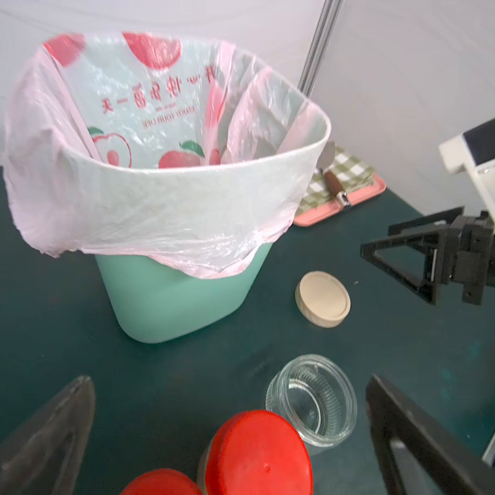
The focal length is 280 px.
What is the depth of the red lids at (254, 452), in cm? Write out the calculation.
True size ≈ 6.7 cm
Opposite edges: (209, 452), (307, 452)
Size in the image = 307 - 209 = 98 px
Distance = focal length * true size / size in the image = 280 * 6.7 / 98 = 19.1 cm
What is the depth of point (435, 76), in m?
0.586
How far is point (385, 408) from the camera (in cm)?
8.6
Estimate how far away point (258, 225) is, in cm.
20.9
